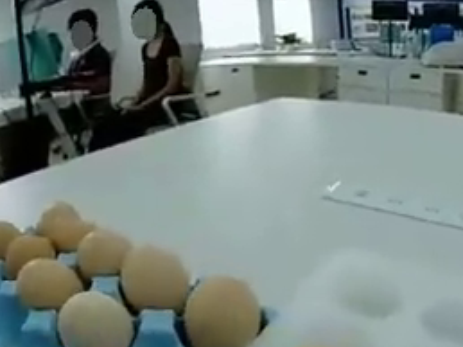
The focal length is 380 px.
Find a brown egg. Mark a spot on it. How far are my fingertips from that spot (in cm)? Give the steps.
Where the fingertips would meet: pixel (252, 335), depth ≈ 12.8 cm
Brown egg: pixel (221, 313), depth ≈ 18.6 cm
Ahead = object depth - fingertip depth = 18.6 - 12.8 = 5.8 cm
Right of the fingertips ≈ -1.1 cm
Down from the fingertips ≈ 1.3 cm
Straight-line distance = √(ahead² + right² + down²) = √(5.8² + (-1.1)² + 1.3²) = 6.0 cm
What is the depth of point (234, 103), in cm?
336.0
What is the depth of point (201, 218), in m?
0.394
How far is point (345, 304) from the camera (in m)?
0.195
